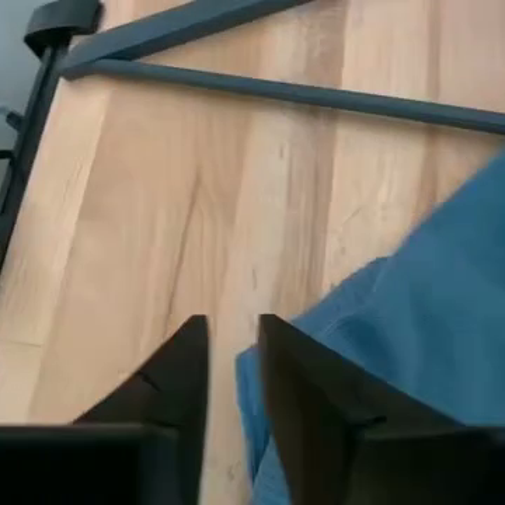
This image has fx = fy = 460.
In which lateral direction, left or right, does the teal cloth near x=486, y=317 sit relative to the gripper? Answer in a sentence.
To line up with the teal cloth near x=486, y=317, the gripper must shift right.
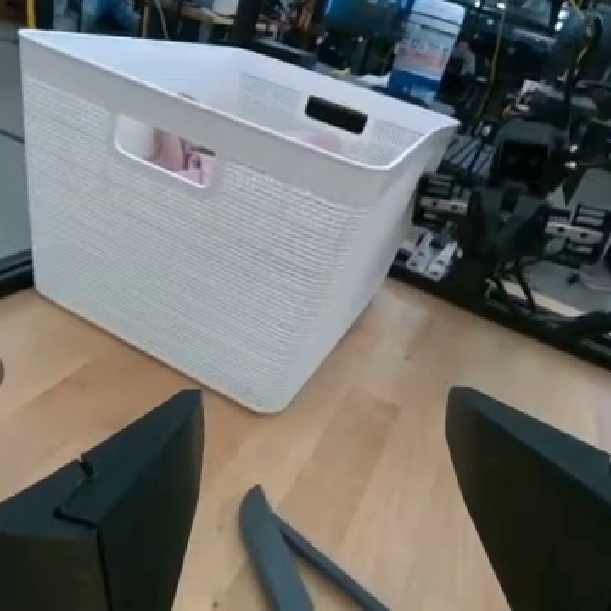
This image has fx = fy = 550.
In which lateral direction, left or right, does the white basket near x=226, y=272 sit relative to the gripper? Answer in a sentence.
To line up with the white basket near x=226, y=272, the gripper must shift left.
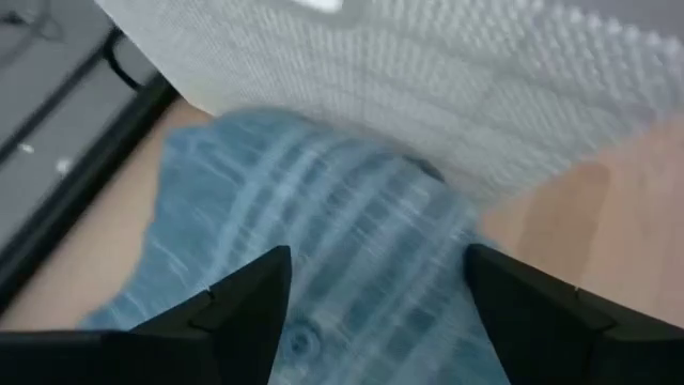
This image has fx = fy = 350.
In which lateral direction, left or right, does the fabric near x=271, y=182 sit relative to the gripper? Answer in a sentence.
To line up with the fabric near x=271, y=182, the gripper must shift left.
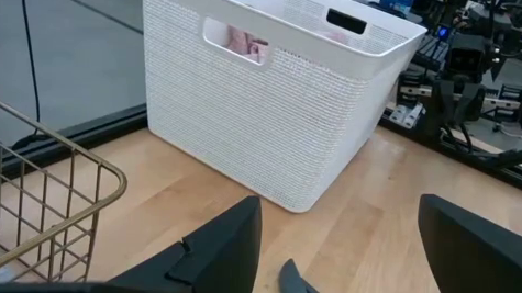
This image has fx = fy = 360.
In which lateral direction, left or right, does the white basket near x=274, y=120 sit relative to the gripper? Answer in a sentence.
To line up with the white basket near x=274, y=120, the gripper must shift left.
